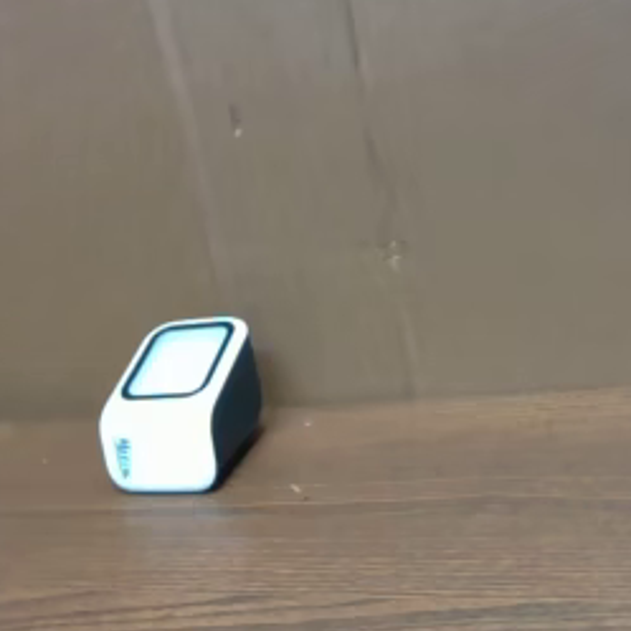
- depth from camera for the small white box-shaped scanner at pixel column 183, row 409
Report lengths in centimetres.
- 56.4 cm
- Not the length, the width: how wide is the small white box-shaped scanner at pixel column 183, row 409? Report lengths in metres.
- 0.111 m
